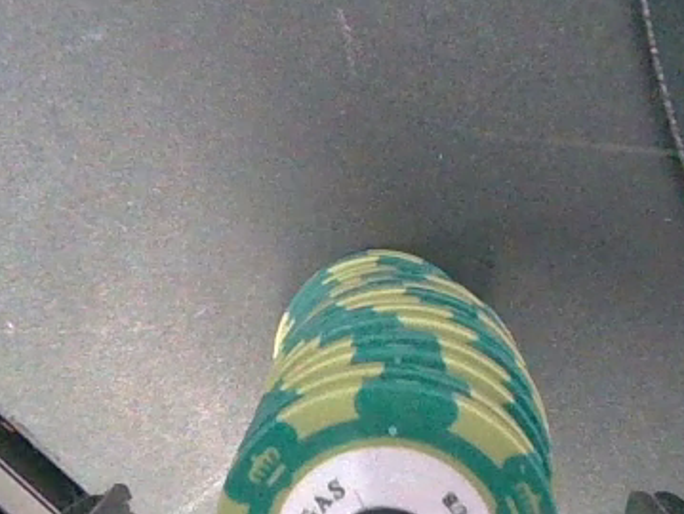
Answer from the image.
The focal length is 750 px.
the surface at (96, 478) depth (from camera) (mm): 159
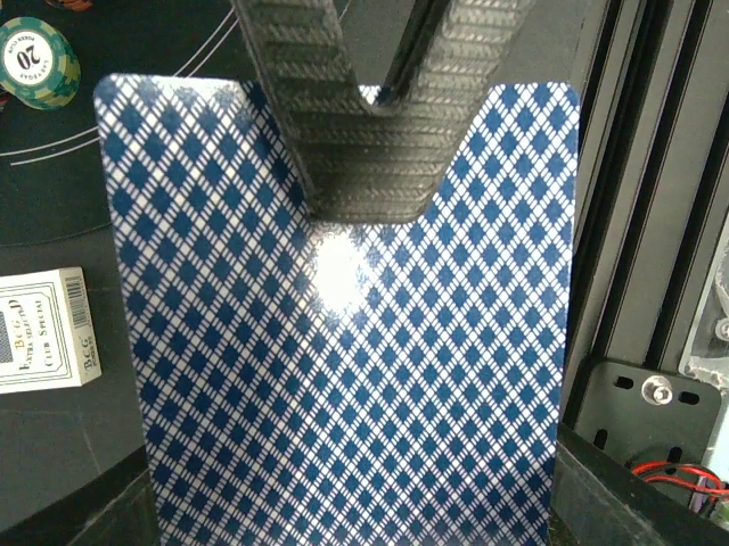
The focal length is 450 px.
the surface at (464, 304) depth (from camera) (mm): 71
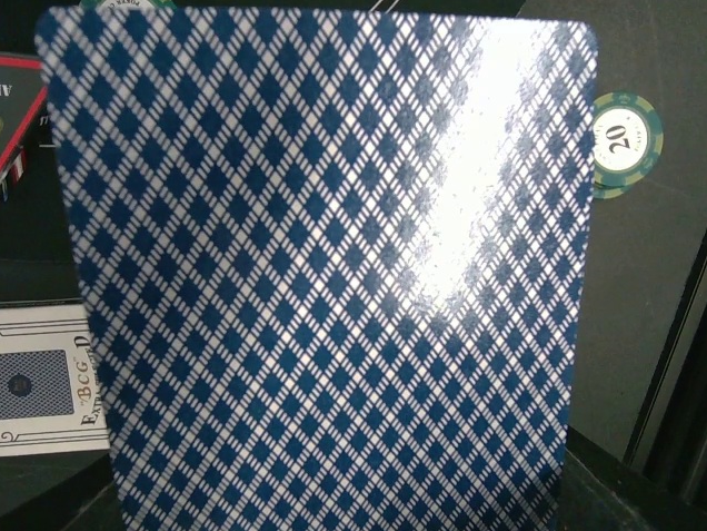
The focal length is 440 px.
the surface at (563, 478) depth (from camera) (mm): 65
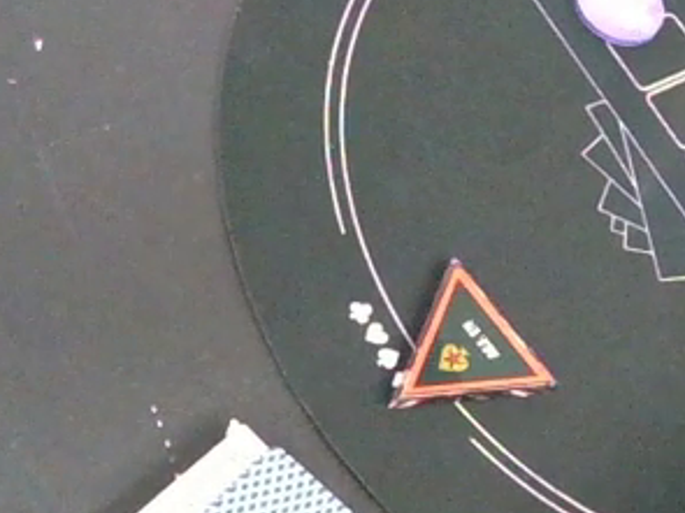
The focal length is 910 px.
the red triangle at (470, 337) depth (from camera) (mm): 360
